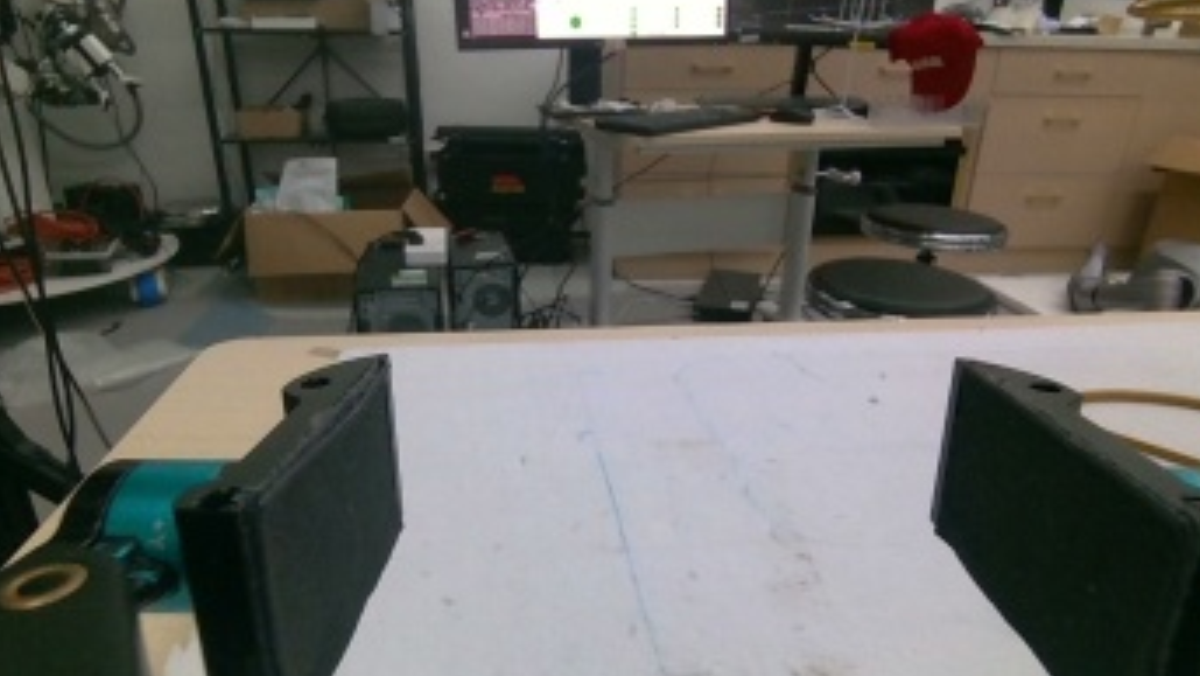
Q: How far back from the lens is the hat near column 935, row 43?
A: 1.59 m.
Q: Let me know the length of the hat near column 935, row 43.
A: 0.19 m.
